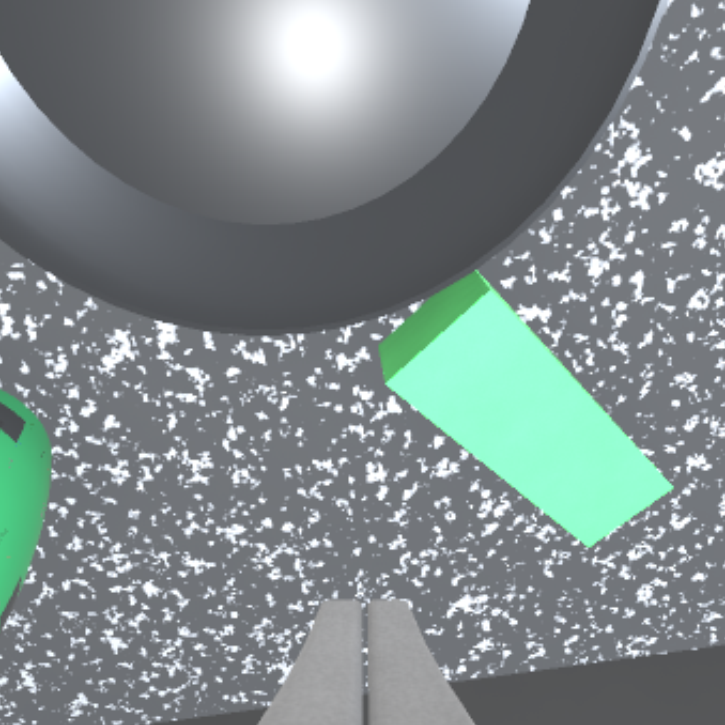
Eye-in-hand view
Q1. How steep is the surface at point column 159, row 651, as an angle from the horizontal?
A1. 0°

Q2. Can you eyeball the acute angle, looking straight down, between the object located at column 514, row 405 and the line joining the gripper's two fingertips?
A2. 46°

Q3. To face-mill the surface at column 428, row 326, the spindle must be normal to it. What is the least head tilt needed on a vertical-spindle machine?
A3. 90°

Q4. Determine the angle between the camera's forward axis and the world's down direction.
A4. 23°

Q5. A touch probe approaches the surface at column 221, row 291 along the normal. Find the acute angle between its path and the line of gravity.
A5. 32°

